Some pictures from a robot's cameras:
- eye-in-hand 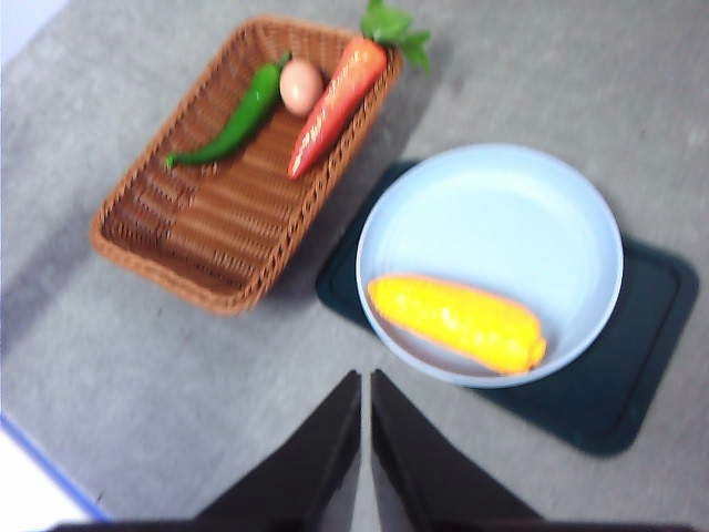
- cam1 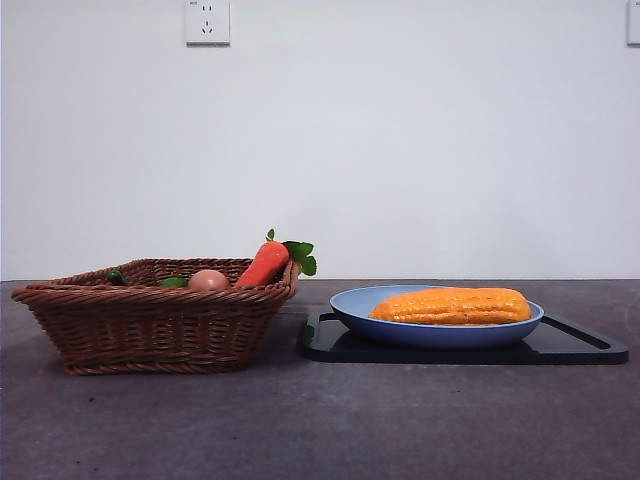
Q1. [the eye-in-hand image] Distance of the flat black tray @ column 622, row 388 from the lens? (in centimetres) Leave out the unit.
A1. 35.0

